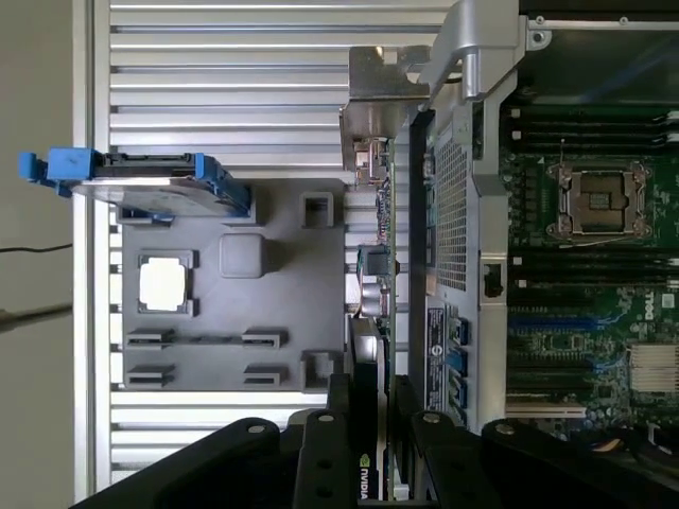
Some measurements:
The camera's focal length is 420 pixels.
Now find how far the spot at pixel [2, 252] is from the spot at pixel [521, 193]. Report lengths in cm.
About 148.9 cm apart.
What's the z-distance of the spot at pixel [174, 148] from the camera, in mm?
It's 415 mm away.
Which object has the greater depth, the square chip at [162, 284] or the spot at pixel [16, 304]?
The spot at pixel [16, 304] is more distant.
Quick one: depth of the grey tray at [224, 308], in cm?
40.9 cm from the camera.
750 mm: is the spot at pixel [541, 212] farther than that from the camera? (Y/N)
N
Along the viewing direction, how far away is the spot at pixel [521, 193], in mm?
That's 392 mm.
